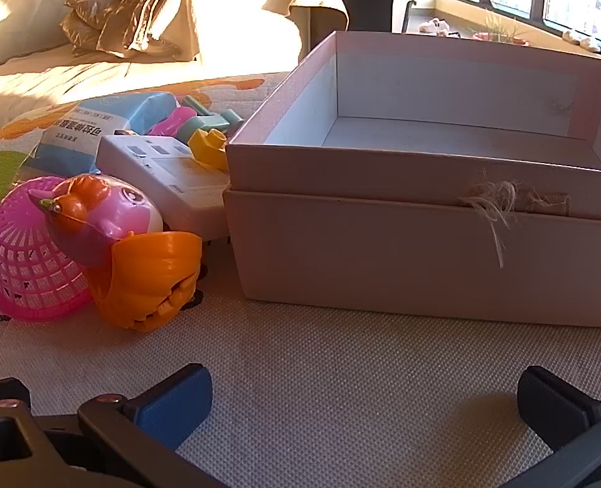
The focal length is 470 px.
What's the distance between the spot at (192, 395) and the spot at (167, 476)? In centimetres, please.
5.5 cm
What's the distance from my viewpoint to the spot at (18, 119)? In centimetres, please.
44.2 cm
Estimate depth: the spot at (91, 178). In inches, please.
6.3 in
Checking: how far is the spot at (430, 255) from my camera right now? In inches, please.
6.2 in
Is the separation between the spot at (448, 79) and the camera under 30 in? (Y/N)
Y
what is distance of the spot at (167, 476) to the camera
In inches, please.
2.5 in
